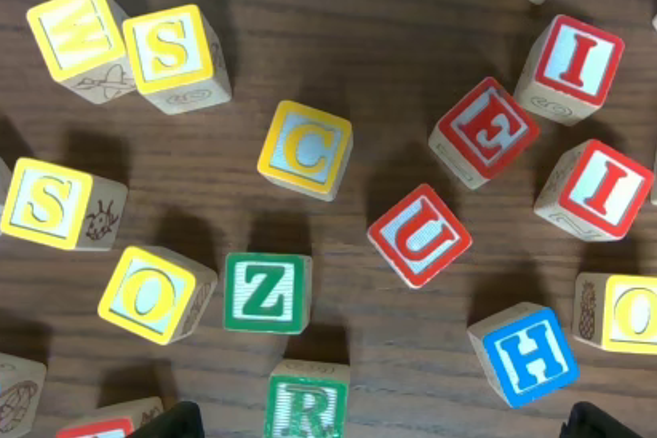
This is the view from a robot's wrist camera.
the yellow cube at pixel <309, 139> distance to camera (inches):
7.8
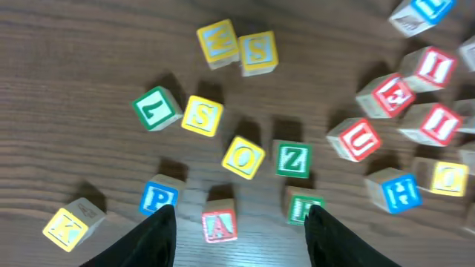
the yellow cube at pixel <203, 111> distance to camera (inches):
8.2
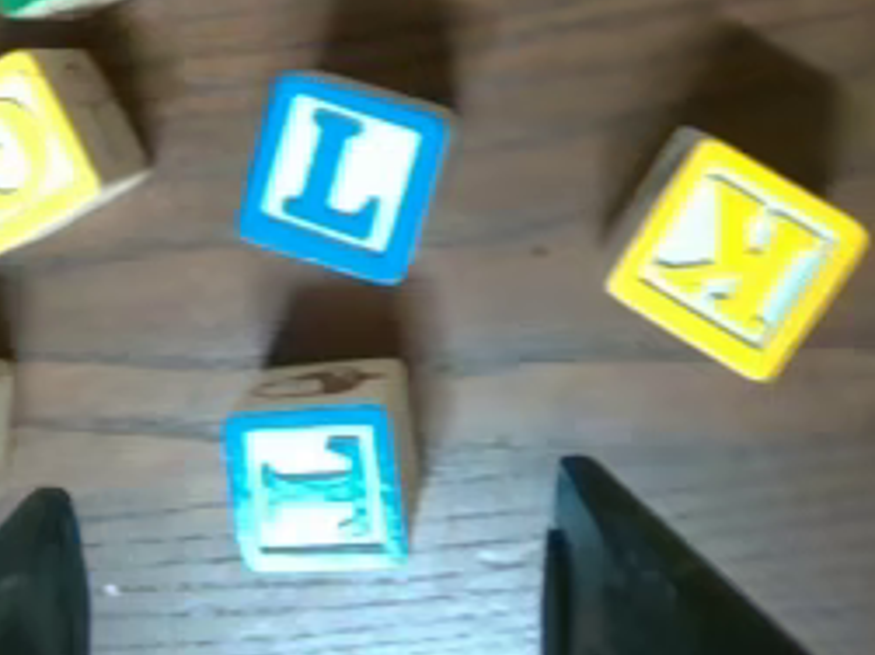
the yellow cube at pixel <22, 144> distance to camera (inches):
8.1
